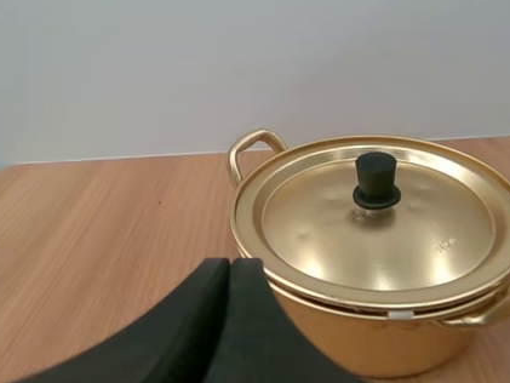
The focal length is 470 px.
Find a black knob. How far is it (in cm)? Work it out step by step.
Pixel: (376, 192)
Edges: (376, 152), (376, 209)
Size in pixels = 209 − 152 = 57 px
Actual size ≈ 3.2 cm
Distance from the camera = focal length × actual size / size in pixels = 470 × 3.2 / 57 = 26.4 cm
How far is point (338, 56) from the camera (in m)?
0.460
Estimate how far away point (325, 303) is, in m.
0.216
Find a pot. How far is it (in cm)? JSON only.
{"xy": [397, 246], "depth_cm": 24.1}
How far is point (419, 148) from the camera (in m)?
0.331
